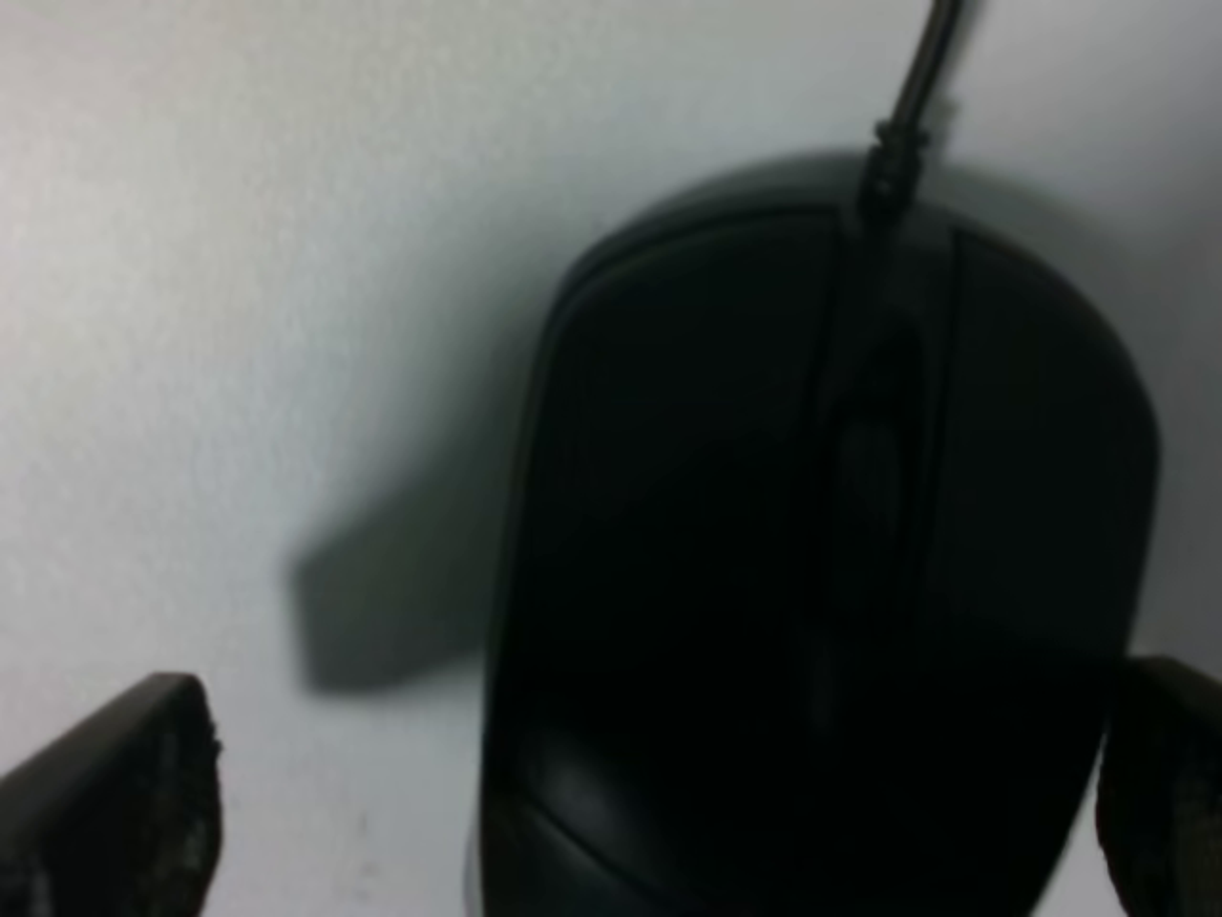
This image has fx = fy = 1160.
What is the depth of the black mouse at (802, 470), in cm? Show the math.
Actual size ~ 5.6 cm
Edges: (525, 429), (1150, 522)
Size in the image = sqrt((1150 - 525)**2 + (522 - 429)**2) = 632 px
Distance from the camera = focal length * actual size / size in the image = 1160 * 5.6 / 632 = 10.3 cm
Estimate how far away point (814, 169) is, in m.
0.114
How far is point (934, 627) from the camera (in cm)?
10.0
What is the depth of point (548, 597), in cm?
10.1
